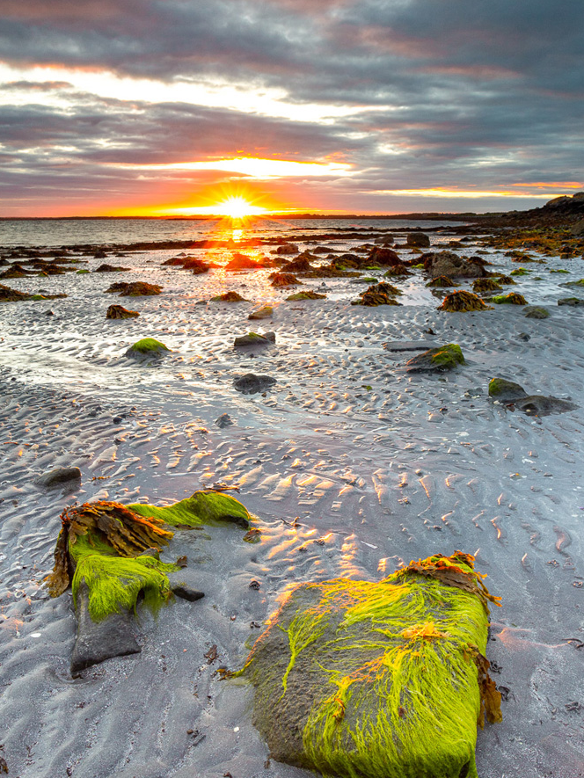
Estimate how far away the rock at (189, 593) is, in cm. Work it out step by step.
Edges: (171, 586), (201, 599)
Real size ≈ 26.4 cm
Size in pixels = √((201 - 171)² + (599 - 586)²) = 33 px
Focal length ≈ 490 px
Distance from the camera = focal length × real size / size in pixels = 490 × 26.4 / 33 = 392.0 cm
